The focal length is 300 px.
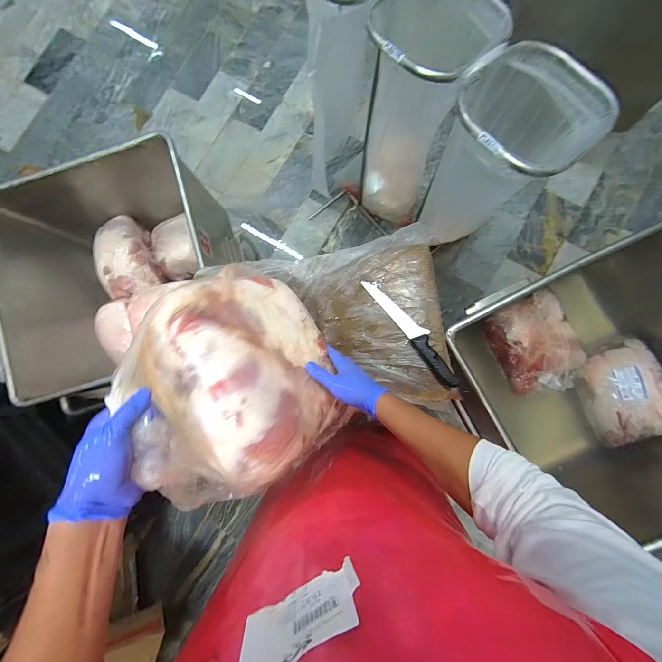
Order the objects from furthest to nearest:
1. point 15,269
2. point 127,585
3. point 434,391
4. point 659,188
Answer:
point 659,188 → point 127,585 → point 15,269 → point 434,391

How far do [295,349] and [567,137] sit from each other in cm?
86.1

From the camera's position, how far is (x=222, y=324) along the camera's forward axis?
0.447 m

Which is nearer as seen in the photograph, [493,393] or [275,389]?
[275,389]

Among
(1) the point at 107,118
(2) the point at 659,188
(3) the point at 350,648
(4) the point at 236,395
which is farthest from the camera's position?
(1) the point at 107,118

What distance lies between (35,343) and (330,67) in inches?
56.55

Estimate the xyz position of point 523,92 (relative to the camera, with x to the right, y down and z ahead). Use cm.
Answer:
(49.0, -60.9, 75.4)

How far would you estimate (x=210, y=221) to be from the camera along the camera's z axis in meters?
1.138

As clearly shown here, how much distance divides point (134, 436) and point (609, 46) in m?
1.658

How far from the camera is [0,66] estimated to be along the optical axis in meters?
1.482

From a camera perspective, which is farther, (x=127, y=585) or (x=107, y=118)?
(x=107, y=118)

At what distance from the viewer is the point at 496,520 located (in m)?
0.337

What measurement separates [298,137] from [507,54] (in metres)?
1.023

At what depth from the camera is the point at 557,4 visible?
942 millimetres

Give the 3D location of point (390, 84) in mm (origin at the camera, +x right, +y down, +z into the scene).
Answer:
(161, -669, 803)

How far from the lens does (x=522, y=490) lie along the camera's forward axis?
324mm

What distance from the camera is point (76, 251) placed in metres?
1.074

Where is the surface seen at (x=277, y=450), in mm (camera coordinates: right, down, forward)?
(-81, 182, 448)

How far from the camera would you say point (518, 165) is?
615mm

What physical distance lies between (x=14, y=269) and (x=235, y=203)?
0.869m

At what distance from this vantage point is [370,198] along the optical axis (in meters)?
1.241

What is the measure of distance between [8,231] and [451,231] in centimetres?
148.0
